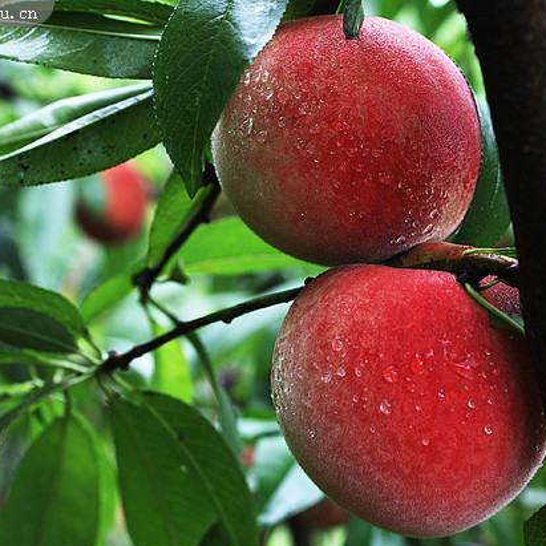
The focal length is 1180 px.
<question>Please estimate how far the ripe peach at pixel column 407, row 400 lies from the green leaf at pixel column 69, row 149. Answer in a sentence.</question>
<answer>My estimate is 12.8cm.</answer>
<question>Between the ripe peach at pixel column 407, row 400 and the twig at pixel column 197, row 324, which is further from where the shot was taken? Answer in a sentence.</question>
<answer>The twig is farther.</answer>
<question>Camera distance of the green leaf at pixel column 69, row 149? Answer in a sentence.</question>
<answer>The green leaf at pixel column 69, row 149 sits about 34.0cm away.</answer>
